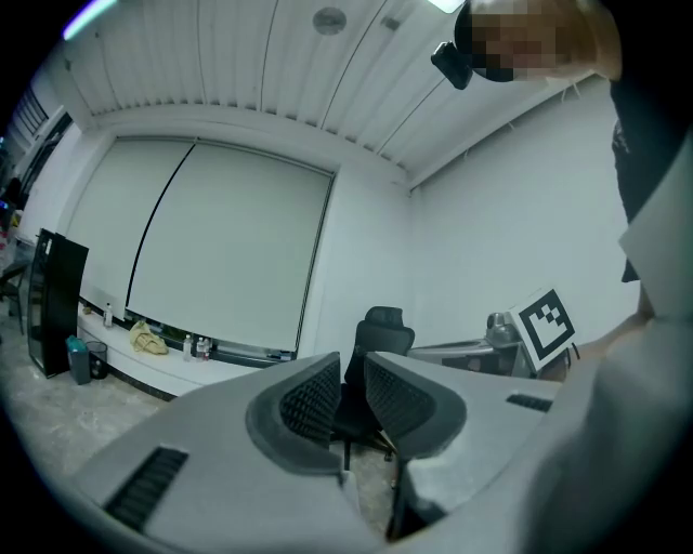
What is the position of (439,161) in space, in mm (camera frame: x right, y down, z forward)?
(963, -1209, 1448)

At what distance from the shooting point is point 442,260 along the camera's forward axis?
4.690 ft

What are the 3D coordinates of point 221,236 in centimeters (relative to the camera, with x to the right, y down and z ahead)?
(-113.2, -31.9, 120.1)

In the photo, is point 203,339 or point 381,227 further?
point 381,227

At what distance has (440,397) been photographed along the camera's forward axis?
54 millimetres

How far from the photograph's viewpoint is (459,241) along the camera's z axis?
1.293 metres

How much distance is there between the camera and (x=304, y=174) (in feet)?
5.285

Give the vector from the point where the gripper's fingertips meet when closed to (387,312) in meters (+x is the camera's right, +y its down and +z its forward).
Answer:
(0.295, 0.274, 1.200)

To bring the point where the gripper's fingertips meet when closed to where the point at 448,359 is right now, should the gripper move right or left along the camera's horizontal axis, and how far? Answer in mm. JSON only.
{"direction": "right", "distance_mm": 94}

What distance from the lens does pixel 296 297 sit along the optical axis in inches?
55.14

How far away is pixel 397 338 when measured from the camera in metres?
1.160

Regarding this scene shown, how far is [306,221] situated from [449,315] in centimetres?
156.7

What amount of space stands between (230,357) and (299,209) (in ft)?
5.114

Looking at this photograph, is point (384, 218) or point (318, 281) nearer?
point (318, 281)

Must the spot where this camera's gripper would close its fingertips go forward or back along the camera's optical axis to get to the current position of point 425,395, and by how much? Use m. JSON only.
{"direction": "back", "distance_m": 0.052}

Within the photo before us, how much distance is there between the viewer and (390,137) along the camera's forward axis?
1.479 meters

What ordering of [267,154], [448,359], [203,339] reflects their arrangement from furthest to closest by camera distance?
[267,154]
[203,339]
[448,359]

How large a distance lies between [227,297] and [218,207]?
2.746 ft

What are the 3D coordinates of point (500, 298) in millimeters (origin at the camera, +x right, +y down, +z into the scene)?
(1032, 176, 882)

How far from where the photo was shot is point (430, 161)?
160.3cm

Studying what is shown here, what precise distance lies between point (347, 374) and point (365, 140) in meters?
2.410

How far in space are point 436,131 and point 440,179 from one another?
0.540 metres

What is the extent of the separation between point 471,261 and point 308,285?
4.658 feet

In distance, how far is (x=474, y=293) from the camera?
42.30 inches

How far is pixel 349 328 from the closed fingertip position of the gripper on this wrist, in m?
1.322

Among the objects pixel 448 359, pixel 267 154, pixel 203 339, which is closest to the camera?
pixel 448 359

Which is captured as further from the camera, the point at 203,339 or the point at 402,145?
the point at 402,145
